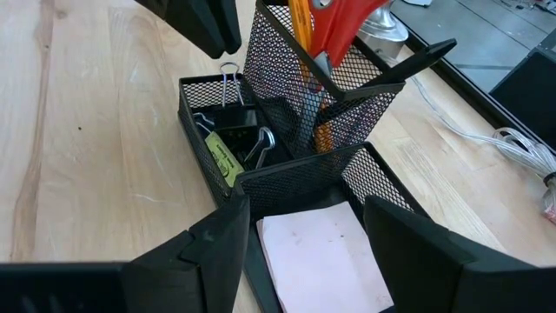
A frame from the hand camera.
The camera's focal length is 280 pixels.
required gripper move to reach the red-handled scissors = 0.029 m right / 0.078 m up / 0.110 m forward
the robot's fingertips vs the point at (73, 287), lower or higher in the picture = higher
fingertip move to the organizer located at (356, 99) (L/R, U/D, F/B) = 0.031 m right / 0.032 m up / 0.059 m forward
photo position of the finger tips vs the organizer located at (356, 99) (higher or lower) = lower
